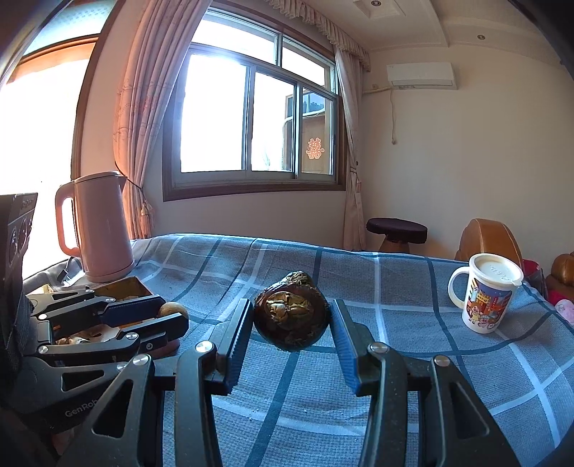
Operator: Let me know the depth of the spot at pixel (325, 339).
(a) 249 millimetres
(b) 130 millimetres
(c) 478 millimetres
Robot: (a) 249 millimetres
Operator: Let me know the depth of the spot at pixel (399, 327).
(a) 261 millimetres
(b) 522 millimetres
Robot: (a) 261 millimetres
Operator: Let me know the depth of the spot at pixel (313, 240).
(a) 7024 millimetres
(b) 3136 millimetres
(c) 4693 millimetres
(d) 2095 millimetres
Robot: (d) 2095 millimetres
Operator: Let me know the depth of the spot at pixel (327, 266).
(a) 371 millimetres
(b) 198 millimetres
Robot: (a) 371 millimetres
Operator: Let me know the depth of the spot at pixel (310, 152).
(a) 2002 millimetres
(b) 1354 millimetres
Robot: (a) 2002 millimetres
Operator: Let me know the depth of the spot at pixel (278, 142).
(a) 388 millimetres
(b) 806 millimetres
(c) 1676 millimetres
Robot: (c) 1676 millimetres
